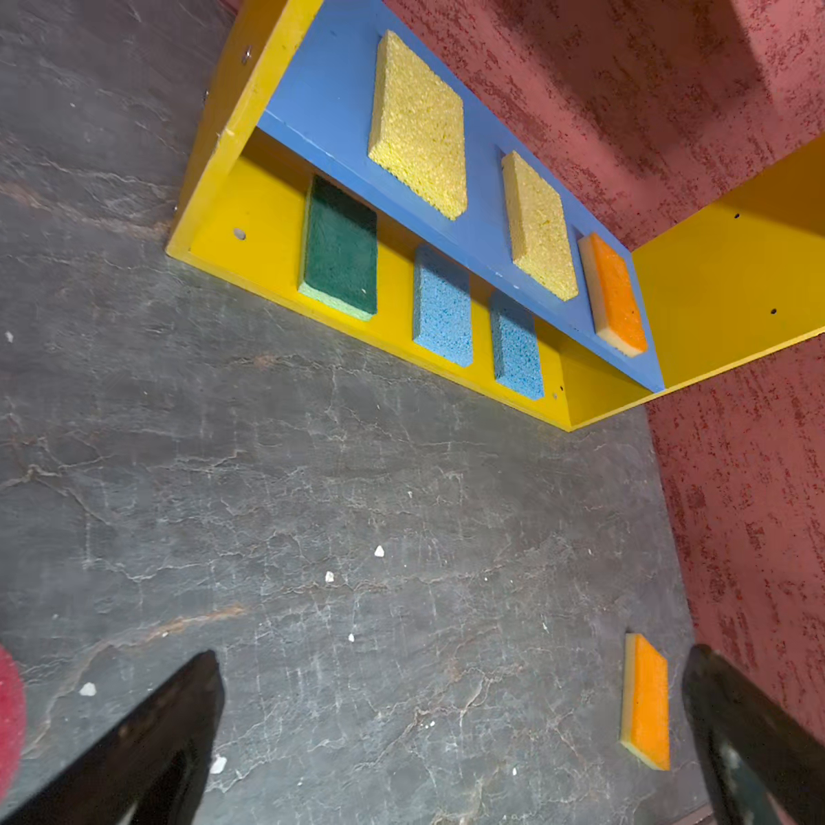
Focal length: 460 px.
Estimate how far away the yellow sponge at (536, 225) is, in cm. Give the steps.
Actual size ≈ 12.6 cm
Edge pixels: (523, 159), (549, 290)
Size in pixels = √((549 - 523)² + (290 - 159)²) = 134 px
Distance from the camera = focal length × actual size / size in pixels = 460 × 12.6 / 134 = 43.3 cm
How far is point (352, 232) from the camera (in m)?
0.43
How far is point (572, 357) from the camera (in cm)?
66.7
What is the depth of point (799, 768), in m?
0.07
